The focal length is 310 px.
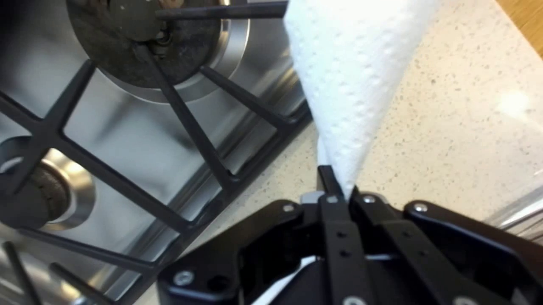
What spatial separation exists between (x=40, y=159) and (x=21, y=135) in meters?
0.11

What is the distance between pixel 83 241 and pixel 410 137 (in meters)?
0.37

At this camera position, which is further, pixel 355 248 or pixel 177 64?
pixel 177 64

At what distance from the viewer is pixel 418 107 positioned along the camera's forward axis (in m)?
0.27

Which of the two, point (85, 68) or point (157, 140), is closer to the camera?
point (85, 68)

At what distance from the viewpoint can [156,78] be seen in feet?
0.74

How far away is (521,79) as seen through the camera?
0.833ft

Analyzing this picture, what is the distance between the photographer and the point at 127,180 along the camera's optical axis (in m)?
0.25

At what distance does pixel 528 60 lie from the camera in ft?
0.82

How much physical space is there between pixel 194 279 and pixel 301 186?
0.23 meters

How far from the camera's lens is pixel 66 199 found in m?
0.32

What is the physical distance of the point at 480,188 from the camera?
29.3 centimetres

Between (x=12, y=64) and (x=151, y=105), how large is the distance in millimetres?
140

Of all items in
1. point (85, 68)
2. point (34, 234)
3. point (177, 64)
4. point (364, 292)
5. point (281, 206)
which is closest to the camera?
point (364, 292)

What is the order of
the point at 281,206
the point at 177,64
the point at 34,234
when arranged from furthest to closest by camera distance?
the point at 34,234, the point at 177,64, the point at 281,206

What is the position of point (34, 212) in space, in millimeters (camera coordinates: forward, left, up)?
(300, 230, -56)

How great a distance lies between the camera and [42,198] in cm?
29.8

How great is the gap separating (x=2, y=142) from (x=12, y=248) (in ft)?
0.38

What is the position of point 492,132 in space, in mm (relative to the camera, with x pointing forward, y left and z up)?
(272, -191, 19)

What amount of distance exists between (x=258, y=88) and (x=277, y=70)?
0.96 inches

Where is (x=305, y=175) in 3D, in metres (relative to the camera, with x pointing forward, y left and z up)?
(0.299, -0.031, -0.020)

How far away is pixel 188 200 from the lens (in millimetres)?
315

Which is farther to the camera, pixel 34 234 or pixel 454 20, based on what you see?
pixel 34 234
